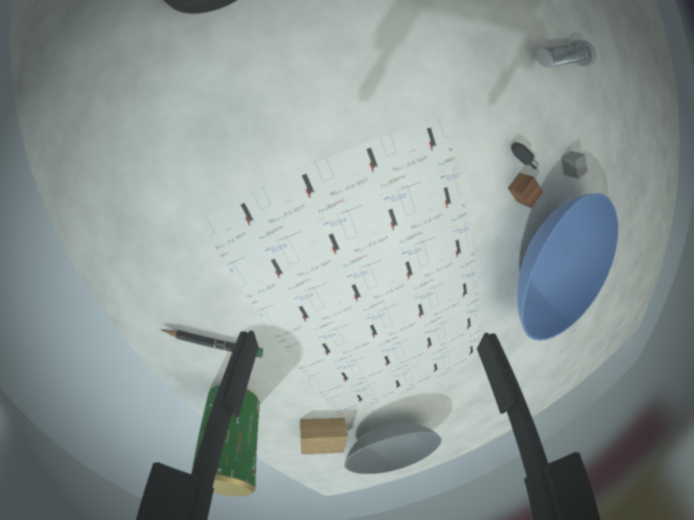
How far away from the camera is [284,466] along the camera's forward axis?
39.2 cm

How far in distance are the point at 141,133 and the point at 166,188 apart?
0.052m

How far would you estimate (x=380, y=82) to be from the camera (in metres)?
0.168

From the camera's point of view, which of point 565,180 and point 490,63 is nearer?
point 490,63

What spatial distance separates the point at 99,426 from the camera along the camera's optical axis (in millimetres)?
1202

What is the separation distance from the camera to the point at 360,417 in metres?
0.336

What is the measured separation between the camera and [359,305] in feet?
0.816

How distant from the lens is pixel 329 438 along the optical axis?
0.977ft

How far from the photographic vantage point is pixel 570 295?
0.903ft

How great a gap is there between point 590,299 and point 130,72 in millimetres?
550

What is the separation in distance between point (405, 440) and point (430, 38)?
1.754 ft

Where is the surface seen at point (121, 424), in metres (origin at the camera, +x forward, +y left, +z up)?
(1.190, 1.598, -1.167)

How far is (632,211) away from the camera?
0.884ft

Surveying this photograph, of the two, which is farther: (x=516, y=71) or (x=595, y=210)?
(x=595, y=210)

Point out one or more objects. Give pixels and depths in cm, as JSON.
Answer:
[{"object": "can", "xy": [235, 448], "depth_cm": 20.1}, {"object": "cube", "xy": [573, 165], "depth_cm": 19.9}, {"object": "bowl", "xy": [567, 265], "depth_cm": 27.4}, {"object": "block", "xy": [525, 190], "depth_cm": 20.0}, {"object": "plug", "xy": [523, 155], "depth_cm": 19.3}, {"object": "bolt", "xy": [567, 54], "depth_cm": 14.1}]

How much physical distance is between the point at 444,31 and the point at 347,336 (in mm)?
293

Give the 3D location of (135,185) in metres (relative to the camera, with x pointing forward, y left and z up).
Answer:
(0.168, 0.173, 0.061)

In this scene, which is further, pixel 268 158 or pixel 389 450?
pixel 389 450
